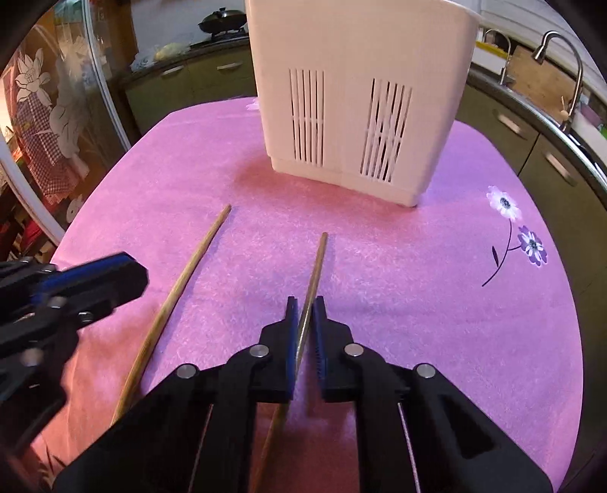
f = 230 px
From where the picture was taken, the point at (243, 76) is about 106.1 cm away.
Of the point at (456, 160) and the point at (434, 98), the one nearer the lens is the point at (434, 98).
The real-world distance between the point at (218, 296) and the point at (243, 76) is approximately 142.9 cm.
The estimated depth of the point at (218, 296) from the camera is 13.5 cm.
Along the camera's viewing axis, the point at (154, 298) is 13.4 cm out.
